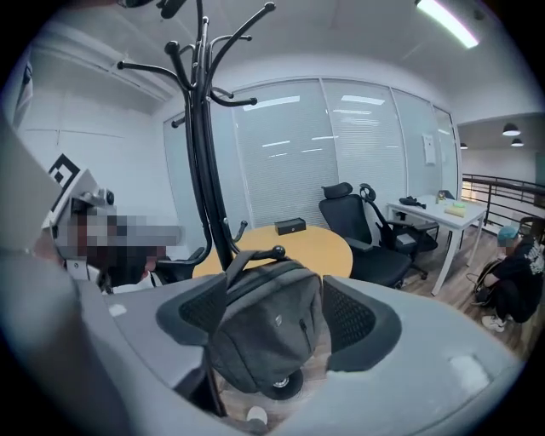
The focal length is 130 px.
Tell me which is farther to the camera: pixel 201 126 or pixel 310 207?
pixel 310 207

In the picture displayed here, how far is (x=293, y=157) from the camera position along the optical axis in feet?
4.153

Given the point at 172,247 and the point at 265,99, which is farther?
the point at 172,247

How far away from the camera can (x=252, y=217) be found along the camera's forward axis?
1.447 m

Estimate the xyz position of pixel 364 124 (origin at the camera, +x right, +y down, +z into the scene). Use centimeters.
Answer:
(105.0, -103.0, 111.0)

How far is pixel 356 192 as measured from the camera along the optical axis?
1.296 meters

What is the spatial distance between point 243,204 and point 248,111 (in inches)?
41.43

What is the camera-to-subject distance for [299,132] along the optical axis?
119.7 cm

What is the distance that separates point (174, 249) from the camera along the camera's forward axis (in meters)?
1.391

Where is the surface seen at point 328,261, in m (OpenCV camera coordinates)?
(0.272, 0.235, 0.588)

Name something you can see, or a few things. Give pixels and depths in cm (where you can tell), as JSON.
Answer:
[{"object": "grey backpack", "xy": [264, 328]}, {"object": "black box", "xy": [290, 226], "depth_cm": 101.1}, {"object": "black coat rack", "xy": [204, 171], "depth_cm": 21.0}]

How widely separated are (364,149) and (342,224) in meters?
0.917

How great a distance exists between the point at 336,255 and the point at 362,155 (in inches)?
49.02

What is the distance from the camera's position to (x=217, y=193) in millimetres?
221

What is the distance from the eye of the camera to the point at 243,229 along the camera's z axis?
362 mm

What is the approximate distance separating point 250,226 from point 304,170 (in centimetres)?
86.3

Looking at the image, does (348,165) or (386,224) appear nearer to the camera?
(386,224)

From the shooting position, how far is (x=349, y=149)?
1198mm
